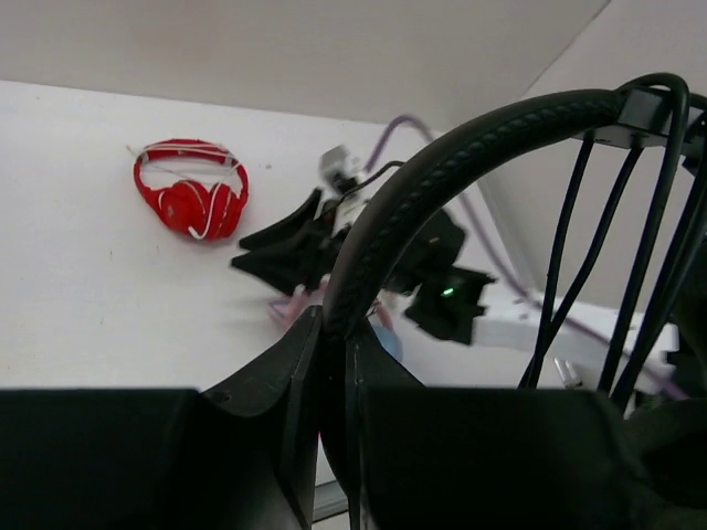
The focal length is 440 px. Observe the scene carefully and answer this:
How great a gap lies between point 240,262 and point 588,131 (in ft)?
1.398

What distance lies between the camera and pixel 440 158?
0.109m

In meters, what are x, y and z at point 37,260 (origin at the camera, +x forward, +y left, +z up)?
(0.583, 0.430, 0.012)

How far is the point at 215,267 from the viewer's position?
2.244 feet

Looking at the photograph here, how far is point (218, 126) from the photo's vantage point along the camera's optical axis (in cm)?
81.2

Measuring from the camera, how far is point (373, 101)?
0.933 m

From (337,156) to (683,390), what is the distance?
0.376m

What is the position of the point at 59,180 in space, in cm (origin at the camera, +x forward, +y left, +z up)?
(64.4, 44.2, 13.3)

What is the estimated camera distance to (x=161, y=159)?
0.727 m

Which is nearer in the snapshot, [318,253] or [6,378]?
[318,253]

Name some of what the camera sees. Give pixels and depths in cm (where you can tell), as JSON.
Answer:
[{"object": "ribbed headband", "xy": [464, 155], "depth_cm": 10.8}, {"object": "thin black cable", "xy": [558, 244]}]

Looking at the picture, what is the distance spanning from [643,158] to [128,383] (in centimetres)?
94.5

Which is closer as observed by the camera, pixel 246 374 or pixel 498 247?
pixel 246 374

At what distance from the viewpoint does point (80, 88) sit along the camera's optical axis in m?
0.727

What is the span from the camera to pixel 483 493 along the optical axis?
2.9 centimetres

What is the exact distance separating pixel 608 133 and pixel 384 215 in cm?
6.8

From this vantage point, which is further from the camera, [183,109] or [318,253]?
[183,109]

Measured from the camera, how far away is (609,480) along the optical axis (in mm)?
31
